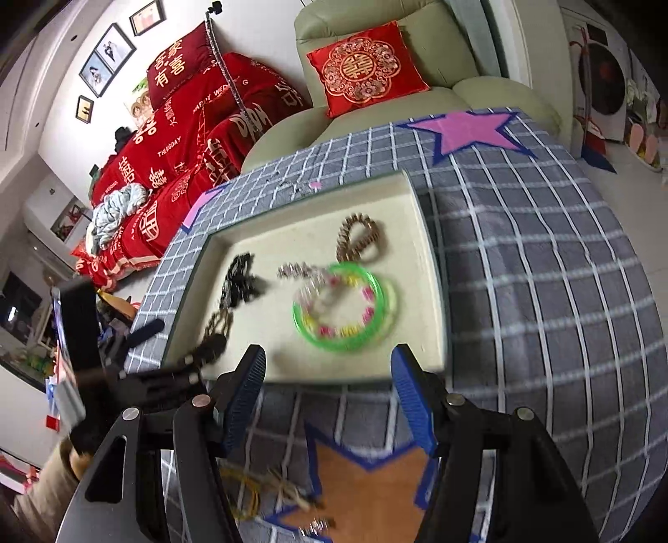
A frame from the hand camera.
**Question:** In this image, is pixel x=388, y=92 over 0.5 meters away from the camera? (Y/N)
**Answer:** Y

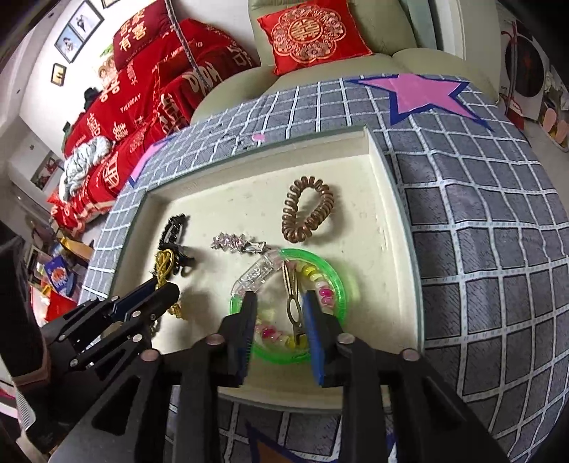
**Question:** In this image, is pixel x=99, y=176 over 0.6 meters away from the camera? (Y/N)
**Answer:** Y

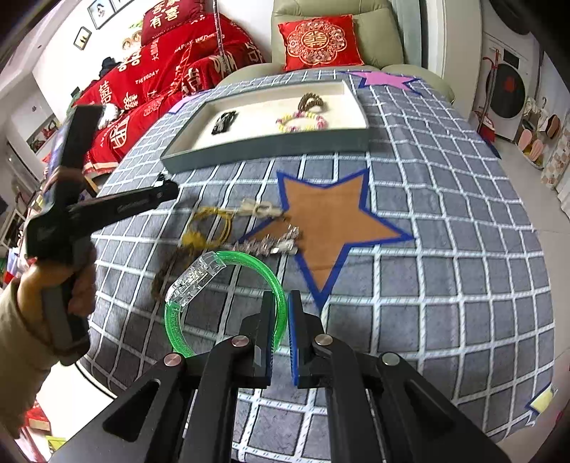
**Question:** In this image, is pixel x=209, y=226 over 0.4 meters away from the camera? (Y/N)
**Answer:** N

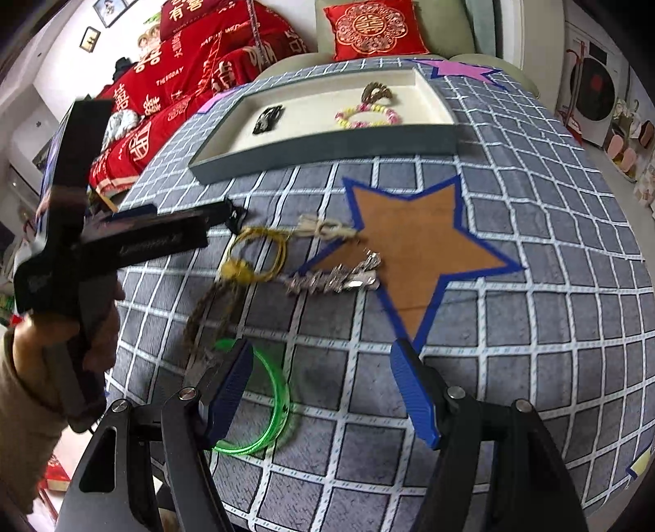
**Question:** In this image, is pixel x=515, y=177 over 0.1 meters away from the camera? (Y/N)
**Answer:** Y

